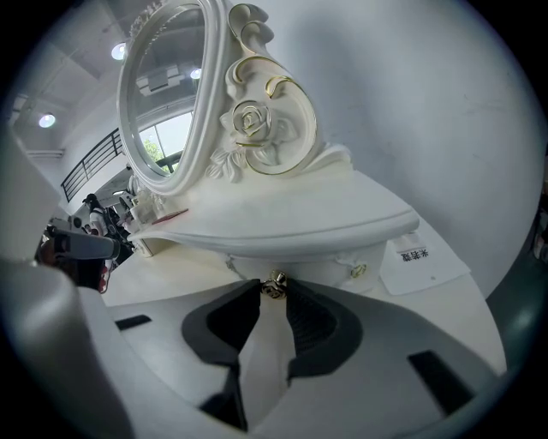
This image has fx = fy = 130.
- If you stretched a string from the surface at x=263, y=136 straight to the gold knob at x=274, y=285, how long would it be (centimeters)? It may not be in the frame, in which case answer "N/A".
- Somewhere around 17.2 centimeters.
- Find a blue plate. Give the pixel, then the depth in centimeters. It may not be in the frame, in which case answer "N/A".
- N/A
